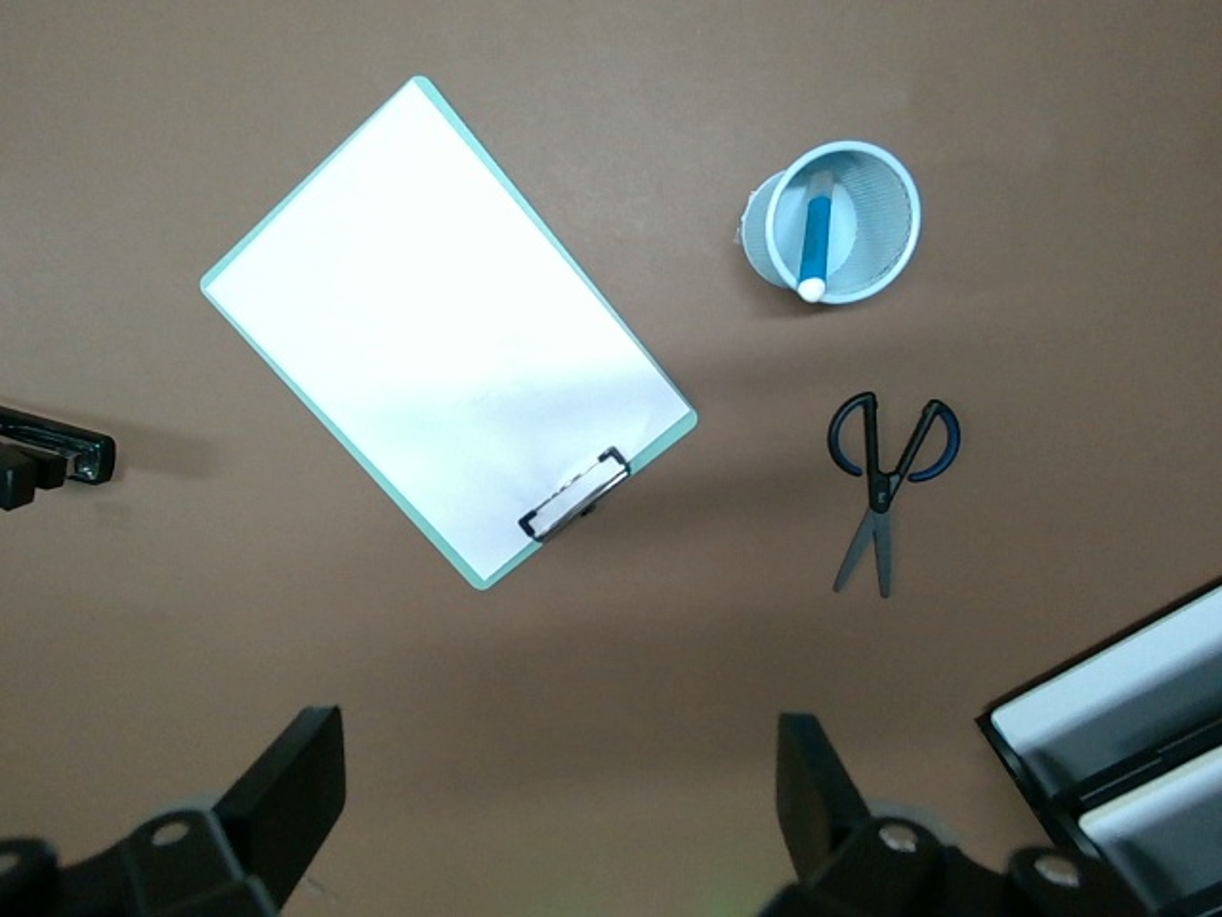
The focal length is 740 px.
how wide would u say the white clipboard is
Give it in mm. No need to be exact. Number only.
218

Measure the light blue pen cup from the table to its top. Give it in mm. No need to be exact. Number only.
98

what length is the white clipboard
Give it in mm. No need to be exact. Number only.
306

